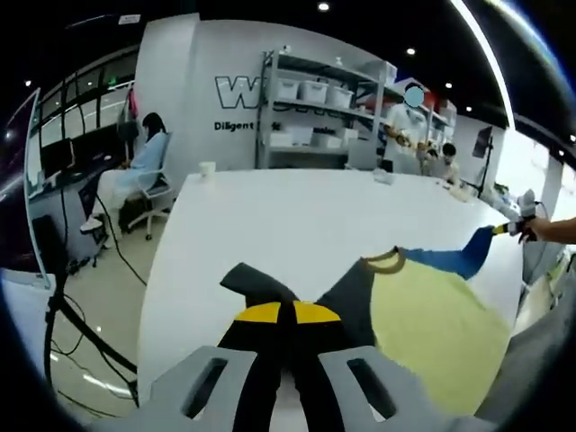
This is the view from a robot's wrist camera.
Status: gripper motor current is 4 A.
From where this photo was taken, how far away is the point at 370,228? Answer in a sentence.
It's 0.54m away.
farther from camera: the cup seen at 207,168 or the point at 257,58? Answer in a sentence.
The point at 257,58 is further.
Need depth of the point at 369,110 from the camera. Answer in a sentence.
That's 2.41m.
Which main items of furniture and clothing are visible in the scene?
A white table, a shelving unit, an office chair and a multicoloured shirt.
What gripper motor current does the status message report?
4 A
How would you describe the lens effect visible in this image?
The image has a strong wide-angle, fisheye-like distortion with dark, curved corners.
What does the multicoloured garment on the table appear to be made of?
It appears to be made of soft fabric.
